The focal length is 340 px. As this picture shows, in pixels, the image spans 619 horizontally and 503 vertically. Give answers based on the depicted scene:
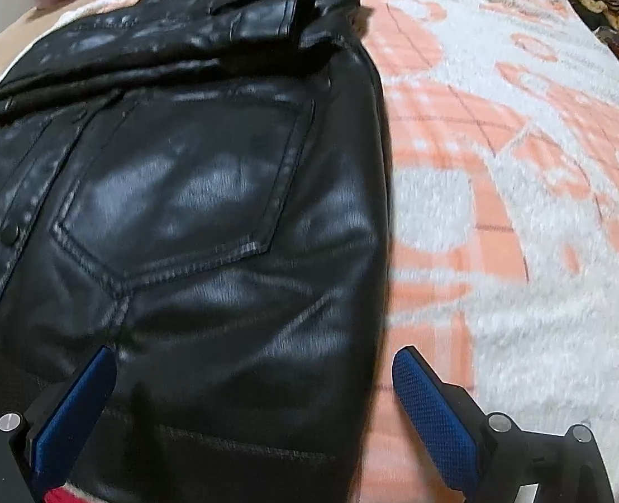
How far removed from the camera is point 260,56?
0.226 metres

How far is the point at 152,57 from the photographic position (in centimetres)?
23.0

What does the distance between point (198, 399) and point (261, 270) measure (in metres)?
0.056

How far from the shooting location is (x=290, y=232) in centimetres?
14.3

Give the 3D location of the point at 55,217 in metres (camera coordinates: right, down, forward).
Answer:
(-0.147, -0.021, 0.160)

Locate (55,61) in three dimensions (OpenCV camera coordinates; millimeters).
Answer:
(-262, -210, 248)

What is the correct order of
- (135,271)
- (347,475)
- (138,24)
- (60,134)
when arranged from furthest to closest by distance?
(138,24)
(60,134)
(135,271)
(347,475)

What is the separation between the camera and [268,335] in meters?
0.119

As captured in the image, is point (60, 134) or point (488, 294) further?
point (60, 134)

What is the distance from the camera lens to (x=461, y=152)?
0.180m

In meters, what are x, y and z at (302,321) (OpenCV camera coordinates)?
(-0.002, 0.025, 0.121)

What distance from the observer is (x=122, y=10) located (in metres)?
0.295

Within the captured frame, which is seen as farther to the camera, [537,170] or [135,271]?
[537,170]

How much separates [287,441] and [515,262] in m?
0.131

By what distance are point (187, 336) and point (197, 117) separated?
0.139 metres

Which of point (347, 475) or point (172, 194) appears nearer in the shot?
point (347, 475)

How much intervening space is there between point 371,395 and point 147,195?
144 mm

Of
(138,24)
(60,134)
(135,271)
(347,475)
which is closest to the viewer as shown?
(347,475)

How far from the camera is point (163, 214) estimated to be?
15.6 centimetres

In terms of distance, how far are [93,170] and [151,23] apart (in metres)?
0.212

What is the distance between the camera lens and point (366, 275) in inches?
4.91

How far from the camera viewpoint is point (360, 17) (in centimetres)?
30.9

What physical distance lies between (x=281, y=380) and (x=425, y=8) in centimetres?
43.2
